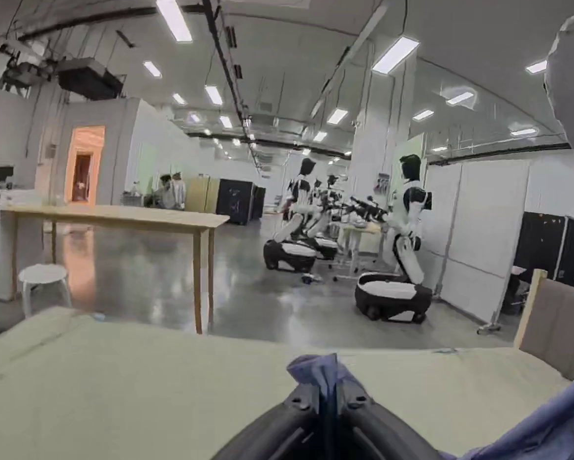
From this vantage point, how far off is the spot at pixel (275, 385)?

2.1 ft

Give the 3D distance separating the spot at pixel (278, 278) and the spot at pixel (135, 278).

5.6 ft

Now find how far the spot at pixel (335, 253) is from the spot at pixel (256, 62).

20.2 ft

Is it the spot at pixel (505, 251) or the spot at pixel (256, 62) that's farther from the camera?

The spot at pixel (256, 62)

